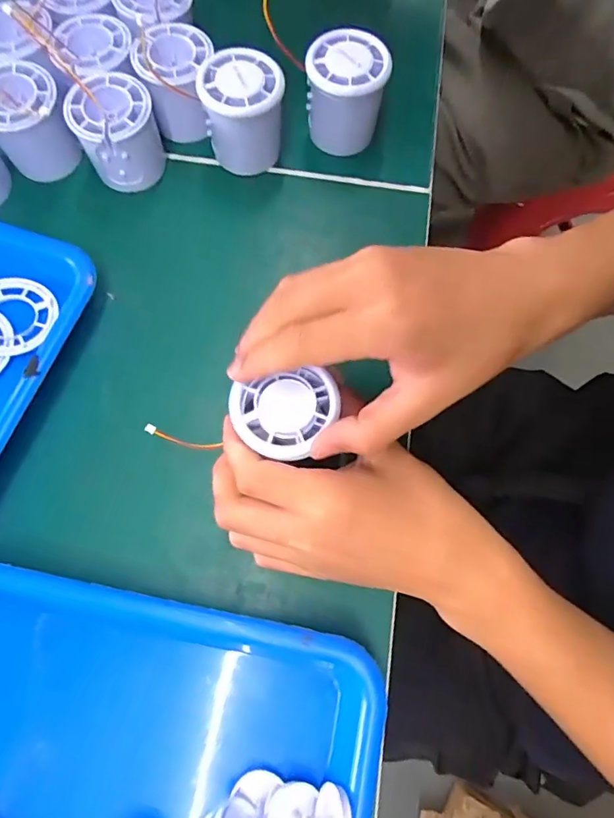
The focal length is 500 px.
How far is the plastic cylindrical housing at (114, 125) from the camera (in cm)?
35.0
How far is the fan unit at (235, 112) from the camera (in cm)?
35.5
